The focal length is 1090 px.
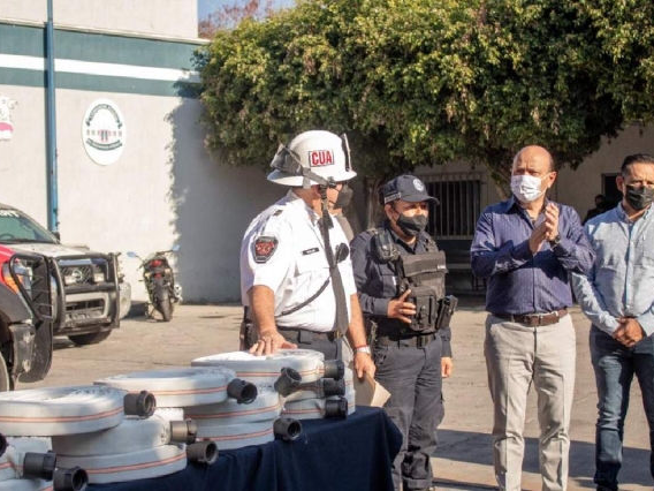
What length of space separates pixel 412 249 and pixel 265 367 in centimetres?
218

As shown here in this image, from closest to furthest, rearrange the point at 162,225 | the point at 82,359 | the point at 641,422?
the point at 641,422 < the point at 82,359 < the point at 162,225

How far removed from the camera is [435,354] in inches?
241

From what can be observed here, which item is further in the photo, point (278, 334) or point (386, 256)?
point (386, 256)

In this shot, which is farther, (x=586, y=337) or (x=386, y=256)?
(x=586, y=337)

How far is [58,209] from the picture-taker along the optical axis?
2002cm

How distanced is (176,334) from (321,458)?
41.6ft

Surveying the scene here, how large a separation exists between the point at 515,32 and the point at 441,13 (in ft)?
4.52

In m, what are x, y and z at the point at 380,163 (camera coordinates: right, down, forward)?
(0.97, -1.50, 19.77)

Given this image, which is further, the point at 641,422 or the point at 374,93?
the point at 374,93

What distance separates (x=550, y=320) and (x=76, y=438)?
10.7 feet

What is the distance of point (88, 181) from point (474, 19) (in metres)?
8.14

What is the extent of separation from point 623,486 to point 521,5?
1067 cm

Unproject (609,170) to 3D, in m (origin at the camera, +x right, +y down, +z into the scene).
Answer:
(5.36, -1.43, 20.66)

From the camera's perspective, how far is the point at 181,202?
21966 mm

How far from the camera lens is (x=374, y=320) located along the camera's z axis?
19.7ft

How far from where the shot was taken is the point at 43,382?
39.2 ft

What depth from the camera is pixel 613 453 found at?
6218mm

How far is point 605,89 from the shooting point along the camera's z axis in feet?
51.3

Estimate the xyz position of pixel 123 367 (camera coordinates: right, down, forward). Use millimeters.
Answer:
(-2451, 1465, 13110)

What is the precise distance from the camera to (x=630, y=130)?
797 inches

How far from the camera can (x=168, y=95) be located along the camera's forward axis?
21652 mm

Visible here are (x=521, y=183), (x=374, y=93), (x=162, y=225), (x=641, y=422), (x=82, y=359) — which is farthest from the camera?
(x=162, y=225)
